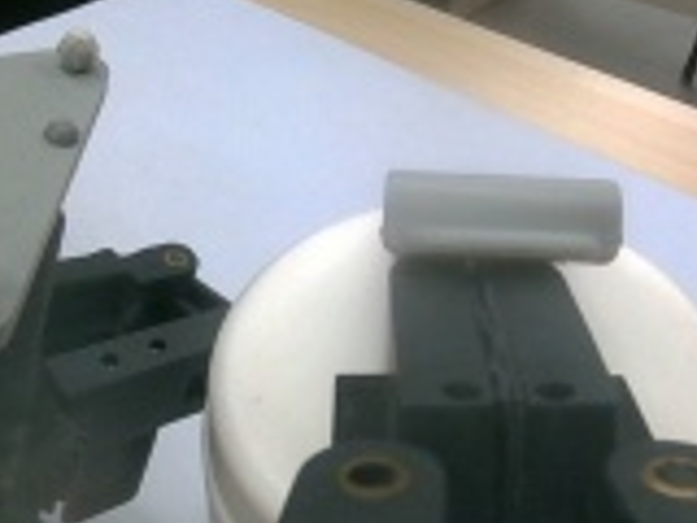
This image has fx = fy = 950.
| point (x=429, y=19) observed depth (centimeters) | 54.4 |
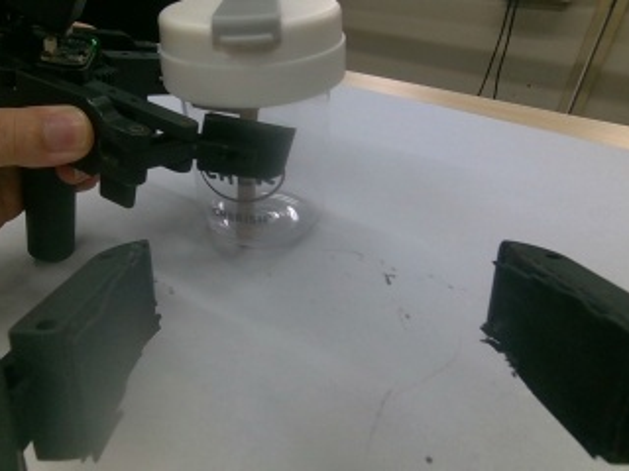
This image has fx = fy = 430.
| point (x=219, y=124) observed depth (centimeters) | 16.4 |
